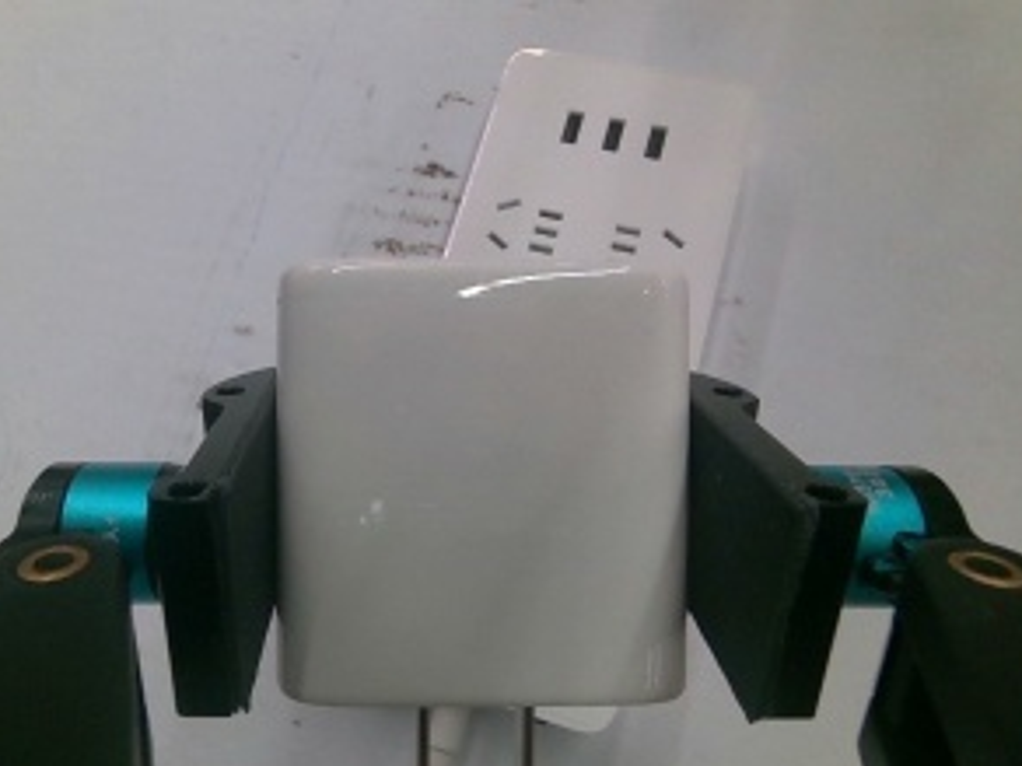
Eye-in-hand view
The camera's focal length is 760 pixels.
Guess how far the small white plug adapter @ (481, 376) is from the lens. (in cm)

8.8 cm.

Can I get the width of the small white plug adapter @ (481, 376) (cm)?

4.7 cm.

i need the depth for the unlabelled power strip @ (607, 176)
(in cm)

24.9 cm.

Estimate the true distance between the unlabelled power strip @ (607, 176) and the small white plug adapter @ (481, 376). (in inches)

7.4 in.

